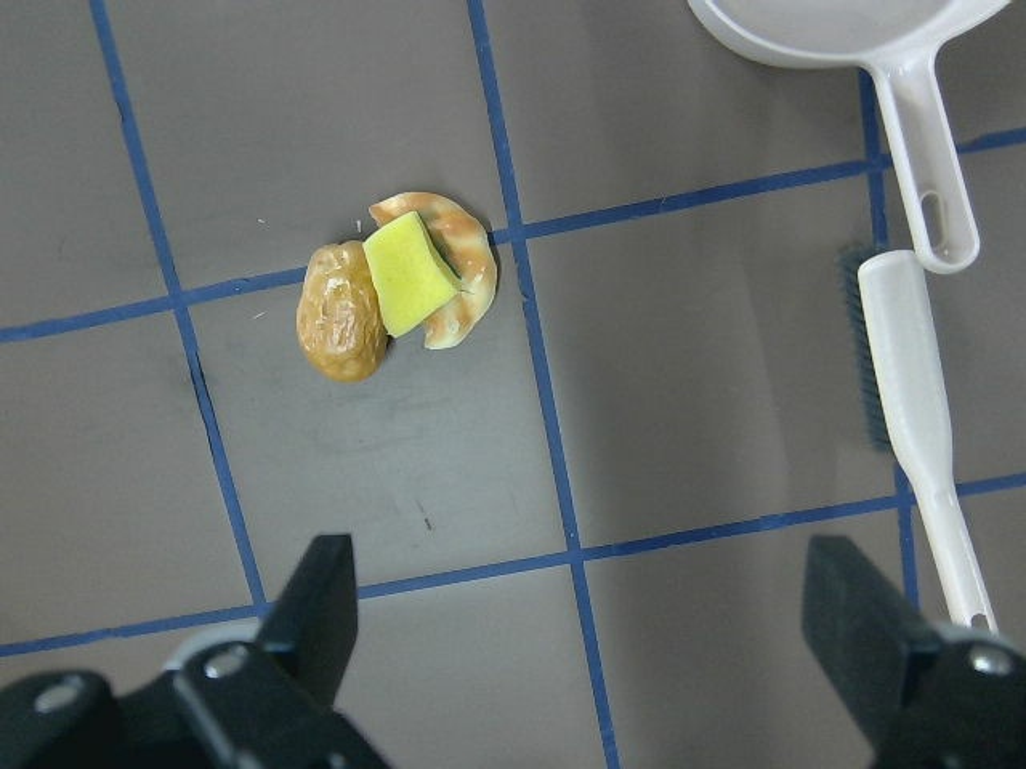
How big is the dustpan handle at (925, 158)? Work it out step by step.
Actual size: about 13.4 cm
Endpoints: (901, 53), (952, 271)
Size in the image = sqrt((952 - 901)^2 + (271 - 53)^2) = 224 px
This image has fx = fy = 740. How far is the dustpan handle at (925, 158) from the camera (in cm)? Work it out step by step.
Distance = focal length * actual size / size in the image = 740 * 13.4 / 224 = 44.3 cm
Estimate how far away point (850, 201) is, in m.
0.495
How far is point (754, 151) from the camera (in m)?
0.488
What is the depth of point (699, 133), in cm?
48.3
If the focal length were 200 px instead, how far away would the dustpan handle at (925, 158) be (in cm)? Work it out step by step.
Distance = focal length * actual size / size in the image = 200 * 13.4 / 224 = 12.0 cm
